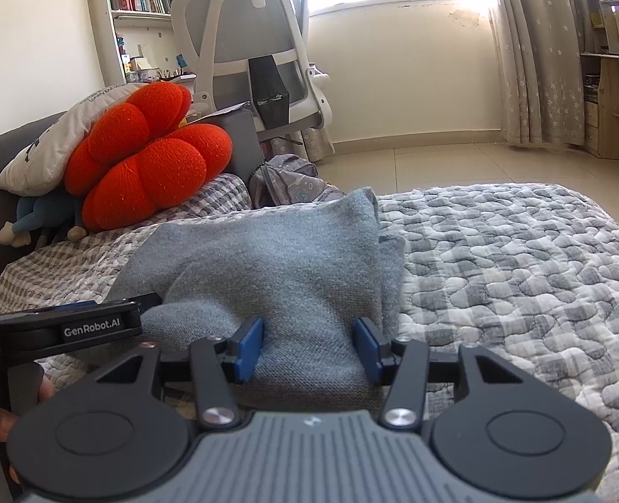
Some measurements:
- Am I right that point <395, 47> is closer to the camera than point <340, 103>, or not?
- yes
- Which is nearer to us in this shot, point <324, 12> or point <220, 104>?
- Closer: point <220, 104>
- Let me know the depth of point <404, 18>.
- 1.59 m, roughly.
- Need depth of point <356, 89> from the camera.
- Depth: 1.95 m.
- At what distance from the camera does point <389, 163> appear?
- The camera is 1.81 m from point <389, 163>.
- Work out how far point <395, 47> is from point <340, 103>.
- Close to 0.58 m.
